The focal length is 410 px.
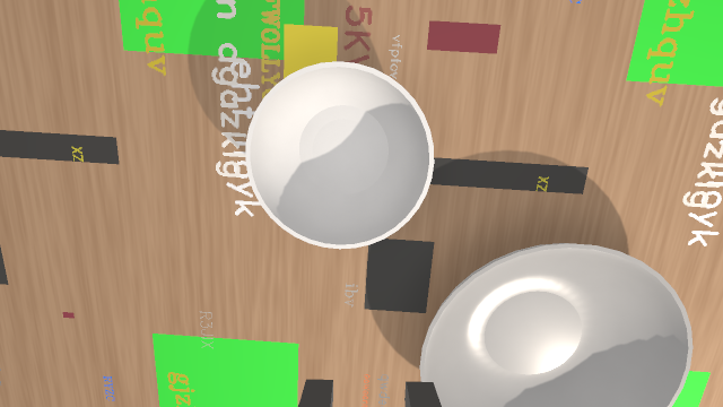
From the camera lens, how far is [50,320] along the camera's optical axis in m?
0.345

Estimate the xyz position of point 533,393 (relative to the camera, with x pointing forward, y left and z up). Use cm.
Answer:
(34.3, -14.4, -15.9)

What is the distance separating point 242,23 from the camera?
27.5cm

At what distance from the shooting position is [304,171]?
29.7cm

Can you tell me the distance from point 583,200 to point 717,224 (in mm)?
102

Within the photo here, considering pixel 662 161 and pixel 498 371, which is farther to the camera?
pixel 498 371

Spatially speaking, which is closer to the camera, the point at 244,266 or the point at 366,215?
the point at 366,215

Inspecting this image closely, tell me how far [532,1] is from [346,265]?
0.224m

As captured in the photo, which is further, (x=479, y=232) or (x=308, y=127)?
(x=479, y=232)

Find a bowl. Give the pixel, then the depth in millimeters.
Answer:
(339,155), 294 millimeters

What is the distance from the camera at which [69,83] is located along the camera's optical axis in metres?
0.289

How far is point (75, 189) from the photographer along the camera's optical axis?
312mm

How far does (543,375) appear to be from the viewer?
0.341 metres

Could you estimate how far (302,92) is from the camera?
266 millimetres

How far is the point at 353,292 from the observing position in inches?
12.95

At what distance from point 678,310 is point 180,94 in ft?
1.226

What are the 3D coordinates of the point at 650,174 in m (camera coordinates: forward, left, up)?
(0.295, -0.207, 0.021)

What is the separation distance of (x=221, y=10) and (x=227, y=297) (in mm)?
214
